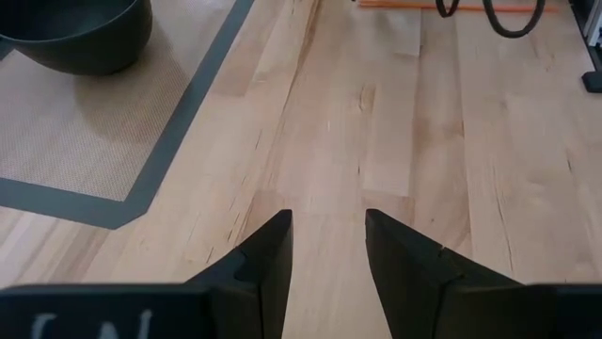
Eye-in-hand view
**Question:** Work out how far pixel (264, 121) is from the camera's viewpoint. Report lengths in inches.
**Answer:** about 12.3 inches

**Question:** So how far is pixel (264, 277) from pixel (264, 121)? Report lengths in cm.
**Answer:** about 26.3 centimetres

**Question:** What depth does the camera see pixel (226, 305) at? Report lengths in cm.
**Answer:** about 4.2 centimetres

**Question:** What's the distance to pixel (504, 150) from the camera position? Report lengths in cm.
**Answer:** about 29.0 centimetres

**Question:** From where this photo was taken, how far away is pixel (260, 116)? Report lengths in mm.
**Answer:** about 317 millimetres

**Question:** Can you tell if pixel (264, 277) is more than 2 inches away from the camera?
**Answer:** yes

